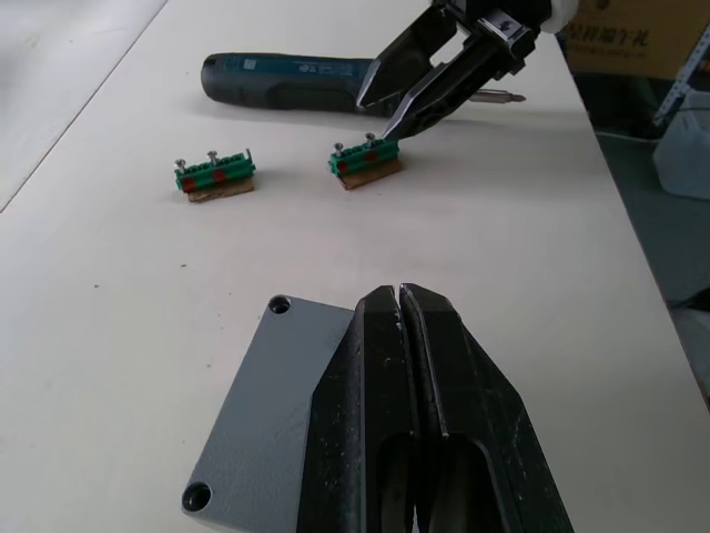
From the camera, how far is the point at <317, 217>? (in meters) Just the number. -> 0.264
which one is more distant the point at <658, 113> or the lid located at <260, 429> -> point at <658, 113>
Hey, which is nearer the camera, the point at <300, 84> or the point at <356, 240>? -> point at <356, 240>
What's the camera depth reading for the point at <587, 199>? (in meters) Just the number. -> 0.264
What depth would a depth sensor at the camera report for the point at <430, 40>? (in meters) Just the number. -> 0.257
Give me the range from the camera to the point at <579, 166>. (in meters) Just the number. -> 0.281
